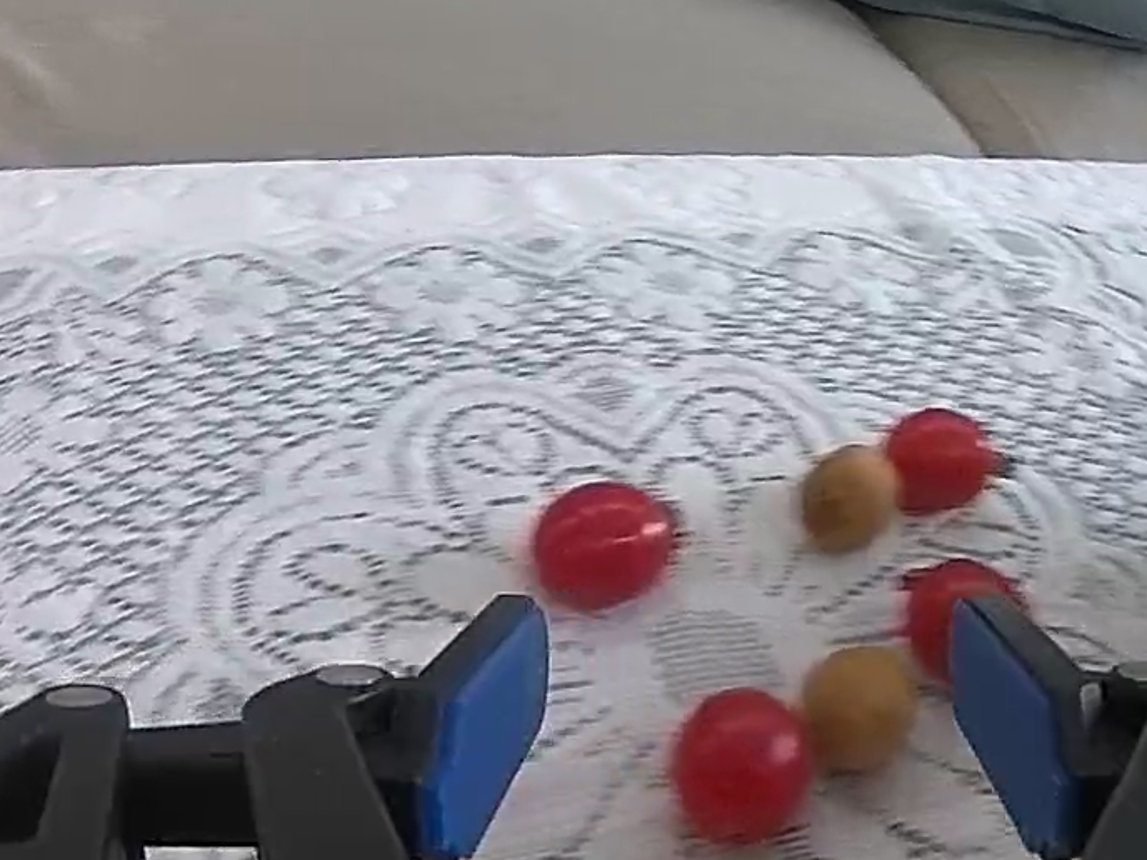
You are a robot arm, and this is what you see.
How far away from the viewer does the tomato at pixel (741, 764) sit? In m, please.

about 0.229 m

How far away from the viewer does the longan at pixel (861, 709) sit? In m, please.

about 0.250 m

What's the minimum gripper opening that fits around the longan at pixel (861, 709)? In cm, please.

about 2.6 cm

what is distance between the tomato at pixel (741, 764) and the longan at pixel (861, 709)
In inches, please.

about 1.3 in

